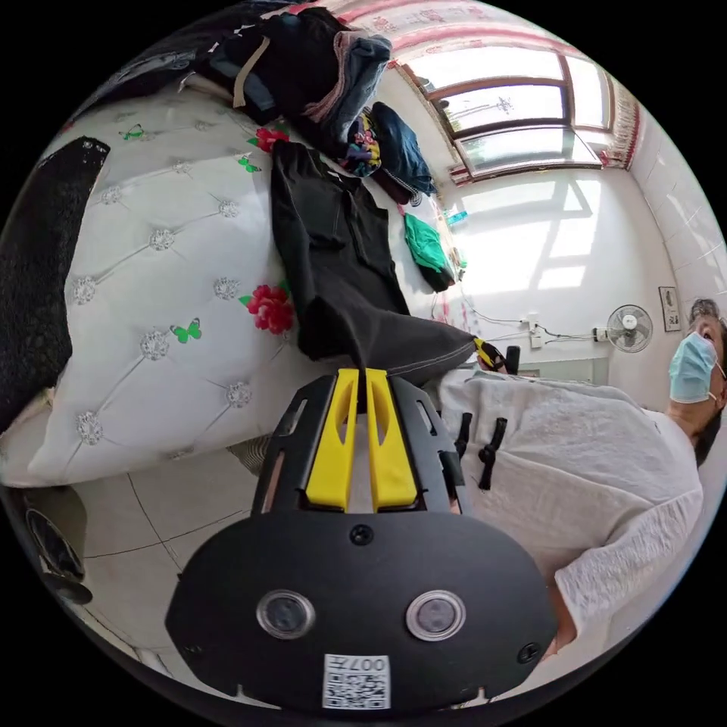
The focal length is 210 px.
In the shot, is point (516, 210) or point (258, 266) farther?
point (516, 210)

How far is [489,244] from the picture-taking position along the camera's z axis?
186.1 cm

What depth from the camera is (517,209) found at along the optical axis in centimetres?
153.7

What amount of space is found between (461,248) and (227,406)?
103.28 inches

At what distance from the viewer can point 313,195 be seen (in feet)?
1.323

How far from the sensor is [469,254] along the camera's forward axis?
2021 millimetres

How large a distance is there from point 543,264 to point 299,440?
260.2cm

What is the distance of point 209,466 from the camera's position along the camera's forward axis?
0.802m

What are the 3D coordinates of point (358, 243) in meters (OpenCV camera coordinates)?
(-0.017, -0.343, 0.525)

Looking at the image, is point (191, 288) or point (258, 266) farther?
point (258, 266)

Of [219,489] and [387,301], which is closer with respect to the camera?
[387,301]

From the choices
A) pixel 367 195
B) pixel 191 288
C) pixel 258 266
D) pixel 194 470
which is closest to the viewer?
pixel 191 288

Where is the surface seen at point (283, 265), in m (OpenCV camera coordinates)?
(-0.149, -0.189, 0.347)

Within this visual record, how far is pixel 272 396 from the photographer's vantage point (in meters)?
0.313

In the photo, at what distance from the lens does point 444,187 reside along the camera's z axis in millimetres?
1874

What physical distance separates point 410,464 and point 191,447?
0.972 ft

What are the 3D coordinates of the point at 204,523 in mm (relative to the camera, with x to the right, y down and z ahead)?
(-799, 771, 702)

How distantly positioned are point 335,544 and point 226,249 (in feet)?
1.242

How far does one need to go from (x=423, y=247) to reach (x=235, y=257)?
861mm

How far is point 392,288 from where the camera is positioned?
652 mm

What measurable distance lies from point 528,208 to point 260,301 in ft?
8.987

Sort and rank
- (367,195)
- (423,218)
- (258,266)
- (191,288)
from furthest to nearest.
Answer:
(423,218) > (367,195) > (258,266) > (191,288)

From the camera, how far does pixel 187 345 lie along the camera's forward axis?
8.49 inches
